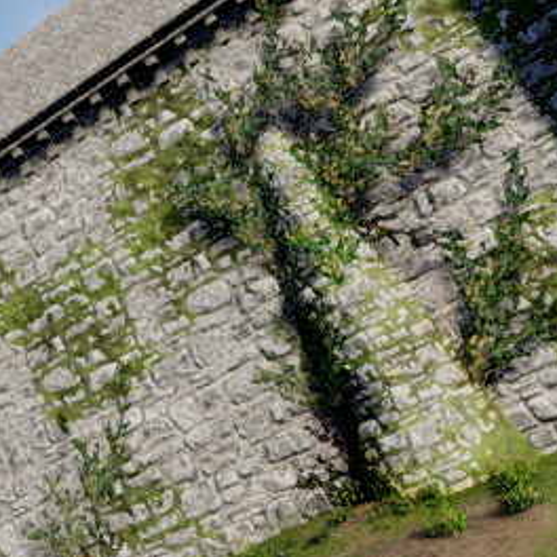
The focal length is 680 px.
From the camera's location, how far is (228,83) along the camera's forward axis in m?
18.1

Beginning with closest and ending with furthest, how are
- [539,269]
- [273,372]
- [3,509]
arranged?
[539,269], [273,372], [3,509]

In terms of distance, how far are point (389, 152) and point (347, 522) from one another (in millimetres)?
8569

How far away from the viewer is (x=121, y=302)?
18609mm

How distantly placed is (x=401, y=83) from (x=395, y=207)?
3.10 meters

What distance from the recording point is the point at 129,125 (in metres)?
18.7

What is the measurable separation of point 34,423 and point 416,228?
38.9 ft

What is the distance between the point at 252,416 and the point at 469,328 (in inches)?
223

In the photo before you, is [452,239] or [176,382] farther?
[176,382]

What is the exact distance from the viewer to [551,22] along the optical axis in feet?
53.8

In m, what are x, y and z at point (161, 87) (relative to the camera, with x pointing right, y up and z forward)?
(-3.38, 5.46, 18.49)

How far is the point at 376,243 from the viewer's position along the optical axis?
56.3 ft

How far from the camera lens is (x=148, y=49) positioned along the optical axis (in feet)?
59.7

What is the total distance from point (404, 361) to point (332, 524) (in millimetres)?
3894

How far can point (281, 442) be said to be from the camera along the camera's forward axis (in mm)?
17567

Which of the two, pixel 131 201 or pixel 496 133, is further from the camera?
pixel 131 201

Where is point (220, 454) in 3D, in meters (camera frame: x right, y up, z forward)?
(-1.64, -4.46, 17.89)

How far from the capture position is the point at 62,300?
1902cm

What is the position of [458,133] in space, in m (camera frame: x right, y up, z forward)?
(4.05, 3.45, 16.47)

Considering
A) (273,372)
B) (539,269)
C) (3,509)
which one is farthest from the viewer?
(3,509)

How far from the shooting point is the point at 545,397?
16336 millimetres

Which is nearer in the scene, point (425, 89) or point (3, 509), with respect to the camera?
point (425, 89)

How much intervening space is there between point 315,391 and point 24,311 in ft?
28.8
